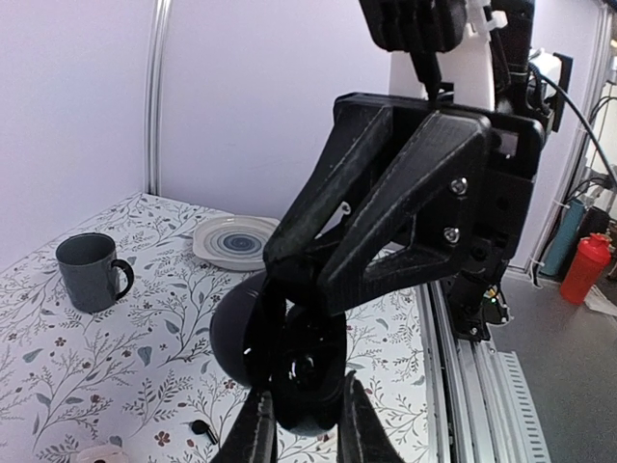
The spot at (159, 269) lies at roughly 52.1 cm from the camera.
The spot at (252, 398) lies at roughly 8.0 cm from the camera.
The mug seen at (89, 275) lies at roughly 36.5 cm from the camera.
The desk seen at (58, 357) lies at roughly 31.0 cm from the camera.
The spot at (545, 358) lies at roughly 43.1 cm from the camera.
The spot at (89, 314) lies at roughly 38.9 cm from the camera.
